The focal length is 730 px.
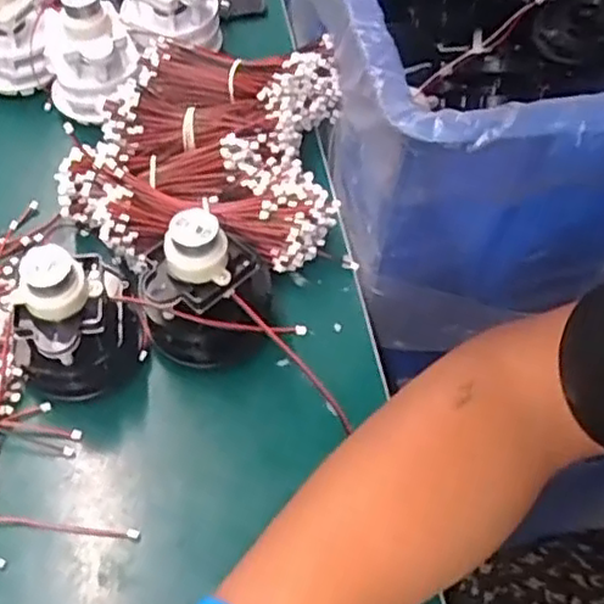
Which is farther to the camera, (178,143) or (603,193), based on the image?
(178,143)

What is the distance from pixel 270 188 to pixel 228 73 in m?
0.116

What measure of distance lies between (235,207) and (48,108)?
0.197 metres

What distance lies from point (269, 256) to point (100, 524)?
173 millimetres

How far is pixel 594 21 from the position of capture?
0.568 m

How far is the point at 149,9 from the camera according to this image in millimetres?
515

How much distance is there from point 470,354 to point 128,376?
0.584 ft

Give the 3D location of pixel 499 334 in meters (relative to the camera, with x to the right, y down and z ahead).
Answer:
(0.098, 0.016, 0.375)

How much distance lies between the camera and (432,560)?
0.322m

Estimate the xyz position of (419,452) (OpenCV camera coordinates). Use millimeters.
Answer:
(51, 67, 330)

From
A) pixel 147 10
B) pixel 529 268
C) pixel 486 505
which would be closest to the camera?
pixel 486 505

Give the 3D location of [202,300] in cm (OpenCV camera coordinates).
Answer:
(-4.9, -0.1, 35.9)

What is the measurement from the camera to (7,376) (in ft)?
1.230

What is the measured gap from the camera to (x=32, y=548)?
340 mm

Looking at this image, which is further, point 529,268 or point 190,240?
point 529,268

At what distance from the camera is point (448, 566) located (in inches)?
12.74

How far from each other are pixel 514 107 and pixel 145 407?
23.5 cm

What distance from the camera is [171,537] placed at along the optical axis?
1.145ft

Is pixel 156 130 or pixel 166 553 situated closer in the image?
pixel 166 553

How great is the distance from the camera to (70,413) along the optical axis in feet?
1.245

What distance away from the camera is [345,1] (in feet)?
1.295

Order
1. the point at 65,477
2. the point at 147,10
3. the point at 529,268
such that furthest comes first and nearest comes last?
the point at 147,10 → the point at 529,268 → the point at 65,477

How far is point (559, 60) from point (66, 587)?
49.4 cm
